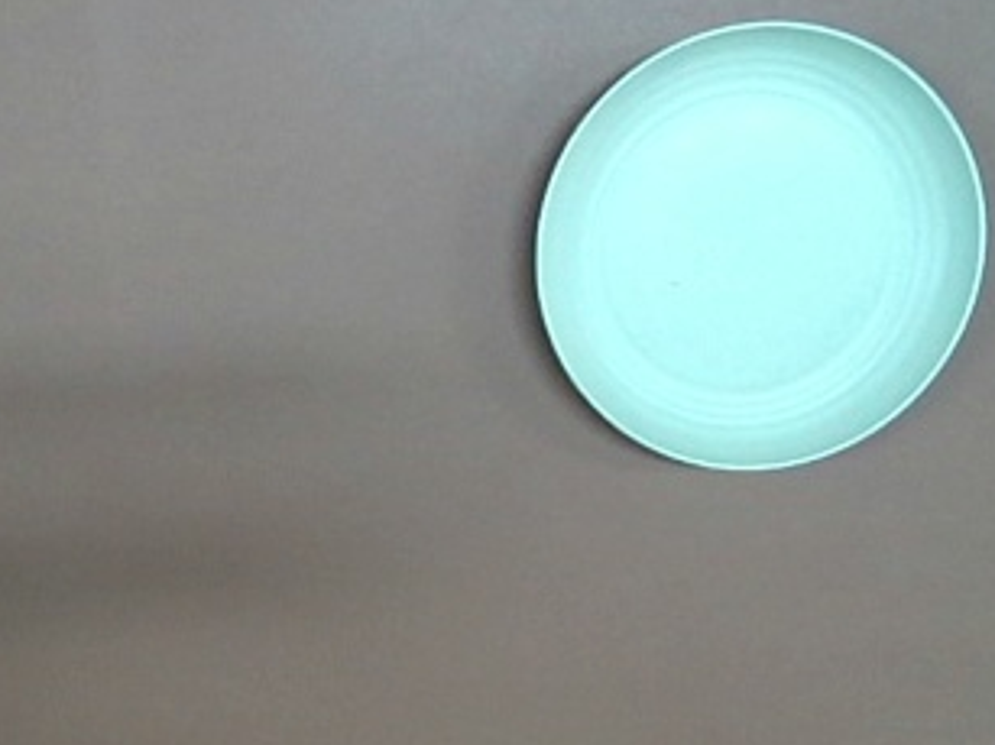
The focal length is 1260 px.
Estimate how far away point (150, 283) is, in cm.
66.4
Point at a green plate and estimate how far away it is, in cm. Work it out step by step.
Location: (760, 260)
Edges: (536, 246), (983, 246)
Size in the image = 983 - 536 = 447 px
True size ~ 22.2 cm
Distance from the camera = focal length * true size / size in the image = 1260 * 22.2 / 447 = 62.6 cm
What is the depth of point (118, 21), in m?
0.636
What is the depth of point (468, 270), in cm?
65.5
